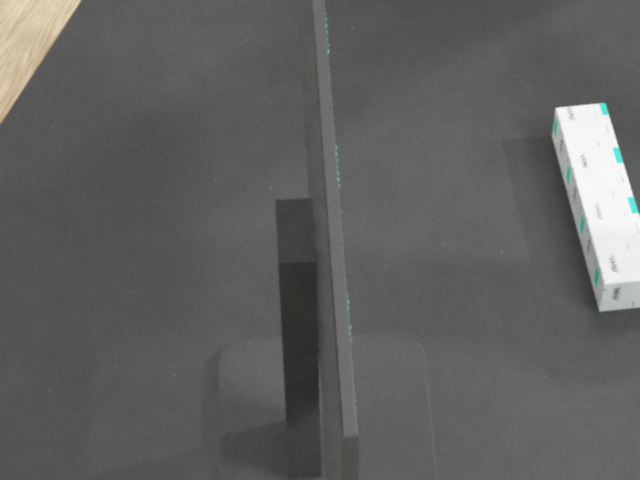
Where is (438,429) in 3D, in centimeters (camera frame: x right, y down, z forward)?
(9.4, 15.1, 144.2)

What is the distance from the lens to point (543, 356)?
1.485 m

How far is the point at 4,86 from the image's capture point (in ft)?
8.415

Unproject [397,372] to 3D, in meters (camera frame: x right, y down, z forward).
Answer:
(0.063, 0.107, 1.465)

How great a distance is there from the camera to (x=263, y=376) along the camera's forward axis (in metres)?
1.464

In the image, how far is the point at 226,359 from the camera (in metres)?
1.475

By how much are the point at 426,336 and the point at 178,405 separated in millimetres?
213

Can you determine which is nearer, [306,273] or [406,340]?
[306,273]

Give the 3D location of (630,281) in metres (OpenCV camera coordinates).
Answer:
(0.254, 0.034, 1.484)

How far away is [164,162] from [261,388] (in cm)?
26.8

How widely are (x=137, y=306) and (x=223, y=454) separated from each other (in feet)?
0.564

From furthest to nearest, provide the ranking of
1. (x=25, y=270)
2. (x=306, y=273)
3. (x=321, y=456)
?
(x=25, y=270) → (x=321, y=456) → (x=306, y=273)

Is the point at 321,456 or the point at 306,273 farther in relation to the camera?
the point at 321,456

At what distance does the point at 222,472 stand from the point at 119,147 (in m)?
0.364

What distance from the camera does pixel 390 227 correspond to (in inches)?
61.92

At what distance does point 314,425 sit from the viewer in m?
1.346

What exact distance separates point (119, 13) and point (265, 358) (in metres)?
0.440

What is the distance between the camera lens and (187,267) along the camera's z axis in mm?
1548

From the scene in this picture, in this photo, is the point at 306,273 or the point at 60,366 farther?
the point at 60,366

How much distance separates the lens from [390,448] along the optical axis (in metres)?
1.419

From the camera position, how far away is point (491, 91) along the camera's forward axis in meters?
1.673

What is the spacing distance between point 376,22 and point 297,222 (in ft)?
1.828

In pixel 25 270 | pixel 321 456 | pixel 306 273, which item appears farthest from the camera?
pixel 25 270
